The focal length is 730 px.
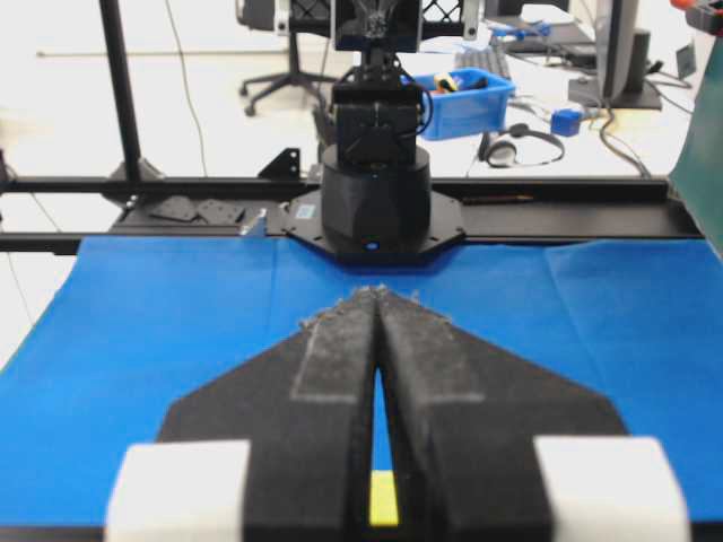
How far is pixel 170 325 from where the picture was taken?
62.2 centimetres

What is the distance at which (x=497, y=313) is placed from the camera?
63.0cm

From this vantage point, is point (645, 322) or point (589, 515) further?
point (645, 322)

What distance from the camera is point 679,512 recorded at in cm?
7.6

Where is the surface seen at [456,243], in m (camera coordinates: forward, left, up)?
(0.734, -0.100, 0.038)

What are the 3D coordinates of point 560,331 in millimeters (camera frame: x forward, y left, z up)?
(609, -169, -41)

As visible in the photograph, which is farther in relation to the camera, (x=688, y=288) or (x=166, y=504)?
(x=688, y=288)

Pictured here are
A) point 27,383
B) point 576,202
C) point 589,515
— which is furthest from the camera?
point 576,202

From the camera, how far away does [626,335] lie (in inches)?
23.67

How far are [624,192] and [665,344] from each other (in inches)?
12.01

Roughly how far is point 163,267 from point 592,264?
0.411 meters

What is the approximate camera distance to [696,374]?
1.828 ft

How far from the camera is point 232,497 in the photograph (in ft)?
0.250

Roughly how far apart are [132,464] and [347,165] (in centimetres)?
63.0

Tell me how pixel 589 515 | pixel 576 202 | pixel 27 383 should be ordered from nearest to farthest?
pixel 589 515
pixel 27 383
pixel 576 202

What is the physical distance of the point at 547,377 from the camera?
0.097 meters

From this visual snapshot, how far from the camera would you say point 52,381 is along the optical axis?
21.80 inches

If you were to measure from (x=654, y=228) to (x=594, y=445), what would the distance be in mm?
772

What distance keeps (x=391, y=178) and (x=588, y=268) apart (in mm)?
205

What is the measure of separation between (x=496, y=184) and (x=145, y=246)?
15.66 inches

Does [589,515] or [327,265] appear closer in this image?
[589,515]

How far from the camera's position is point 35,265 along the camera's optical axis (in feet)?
2.685

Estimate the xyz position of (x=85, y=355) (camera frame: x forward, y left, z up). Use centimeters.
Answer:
(58.3, 21.6, -5.8)
